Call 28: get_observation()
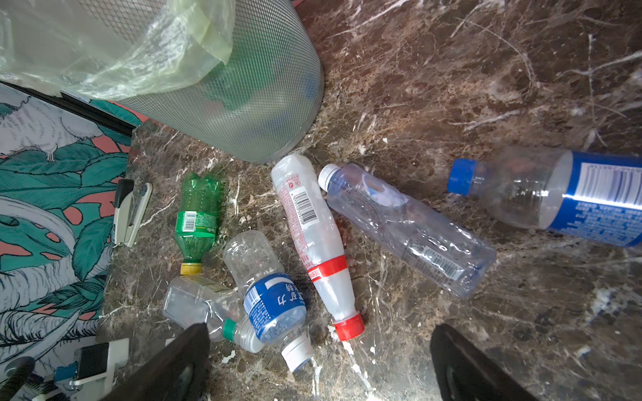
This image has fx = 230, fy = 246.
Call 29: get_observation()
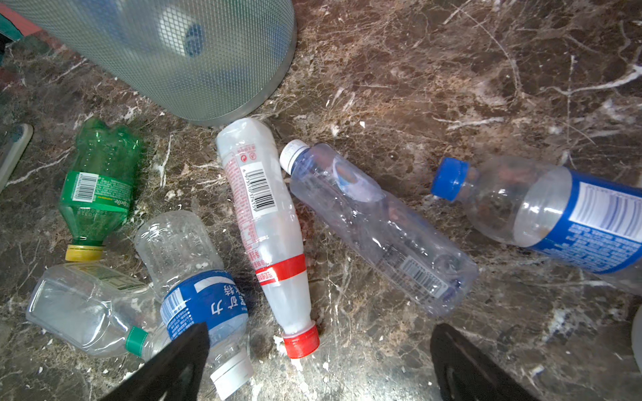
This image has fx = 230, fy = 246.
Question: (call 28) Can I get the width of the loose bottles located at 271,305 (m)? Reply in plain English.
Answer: The width of the loose bottles located at 271,305 is 0.062 metres.

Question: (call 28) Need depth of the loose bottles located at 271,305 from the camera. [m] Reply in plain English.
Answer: The distance from the camera to the loose bottles located at 271,305 is 0.245 metres.

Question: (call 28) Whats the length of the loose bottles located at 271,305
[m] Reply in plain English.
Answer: The span of the loose bottles located at 271,305 along its longest direction is 0.160 metres.

